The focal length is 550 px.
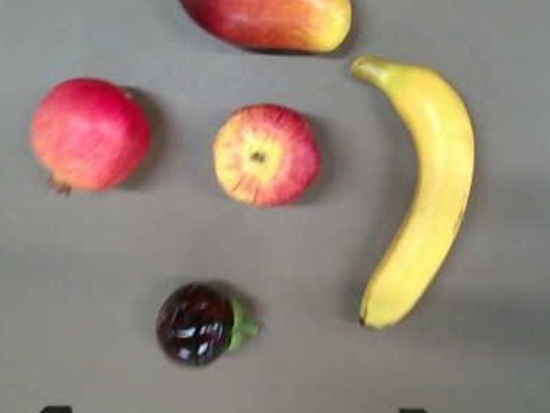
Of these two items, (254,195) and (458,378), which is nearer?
(254,195)

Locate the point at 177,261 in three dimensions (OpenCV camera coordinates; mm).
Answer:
(-77, 44, 436)

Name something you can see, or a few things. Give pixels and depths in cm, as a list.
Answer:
- banana [424, 188]: 36.7 cm
- apple [265, 155]: 35.1 cm

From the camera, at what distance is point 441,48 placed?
0.388 meters

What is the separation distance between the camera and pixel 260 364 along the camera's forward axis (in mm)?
437

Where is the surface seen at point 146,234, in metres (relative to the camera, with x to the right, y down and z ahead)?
(-0.102, 0.023, 0.436)

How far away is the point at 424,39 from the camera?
1.274 feet

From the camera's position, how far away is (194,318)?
387 mm

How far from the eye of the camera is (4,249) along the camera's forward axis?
1.495 feet

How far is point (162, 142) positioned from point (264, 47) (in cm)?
10.5

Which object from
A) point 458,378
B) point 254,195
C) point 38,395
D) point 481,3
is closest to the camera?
point 254,195

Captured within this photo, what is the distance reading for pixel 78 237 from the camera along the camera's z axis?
0.445 meters

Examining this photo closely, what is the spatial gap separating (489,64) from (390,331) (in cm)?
20.6

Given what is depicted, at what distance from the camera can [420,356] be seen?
16.45 inches

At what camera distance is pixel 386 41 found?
1.287ft

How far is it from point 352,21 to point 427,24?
0.170ft

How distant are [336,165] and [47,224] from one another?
24.0 centimetres

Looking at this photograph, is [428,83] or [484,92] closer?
[428,83]
